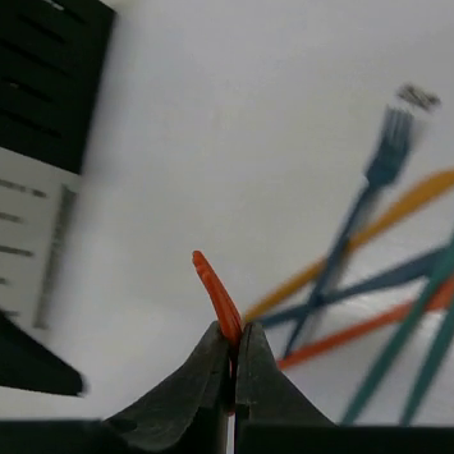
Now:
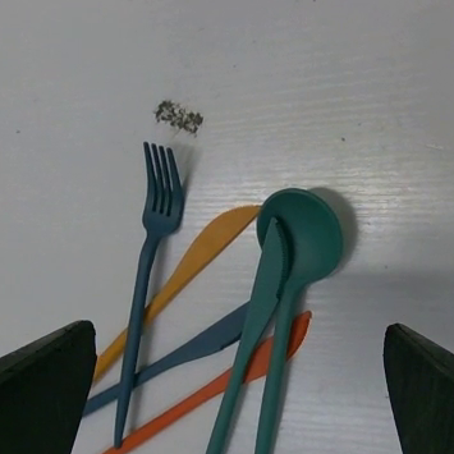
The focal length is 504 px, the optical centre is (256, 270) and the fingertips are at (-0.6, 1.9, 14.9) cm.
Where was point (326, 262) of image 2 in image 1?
out of view
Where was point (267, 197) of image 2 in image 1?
out of view
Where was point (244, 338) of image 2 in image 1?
[433, 275]
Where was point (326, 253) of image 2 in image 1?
out of view
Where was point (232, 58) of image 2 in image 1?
out of view
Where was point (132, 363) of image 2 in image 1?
[318, 289]
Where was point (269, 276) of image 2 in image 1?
out of view
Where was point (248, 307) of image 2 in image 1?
[443, 249]
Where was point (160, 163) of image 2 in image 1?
[395, 125]
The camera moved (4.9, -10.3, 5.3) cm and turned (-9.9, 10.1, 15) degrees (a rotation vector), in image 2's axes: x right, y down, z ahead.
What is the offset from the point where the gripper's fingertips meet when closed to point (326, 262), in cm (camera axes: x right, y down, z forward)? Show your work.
Match in image 1: out of view, so can't triangulate
Depth ≈ 22.2 cm
Right of the camera = (x - centre x) * depth / focal length = (326 - 256) * 22.2 / 504 = 3.1 cm
Down from the camera = (y - centre y) * depth / focal length = (262 - 270) * 22.2 / 504 = -0.4 cm
From the fingertips = (right, down, depth) - fingertips = (3.1, -0.4, 22.2) - (-0.6, 1.9, 14.9) = (3.7, -2.3, 7.3) cm
Is that point where the fingertips would close? no
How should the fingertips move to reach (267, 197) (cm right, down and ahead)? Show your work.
Match in image 1: out of view, so can't triangulate
Depth ≈ 22.1 cm
Right of the camera = (x - centre x) * depth / focal length = (267 - 256) * 22.1 / 504 = 0.5 cm
Down from the camera = (y - centre y) * depth / focal length = (197 - 270) * 22.1 / 504 = -3.2 cm
From the fingertips = (right, down, depth) - fingertips = (0.5, -3.2, 22.1) - (-0.6, 1.9, 14.9) = (1.1, -5.1, 7.2) cm
Is that point where the fingertips would close? no
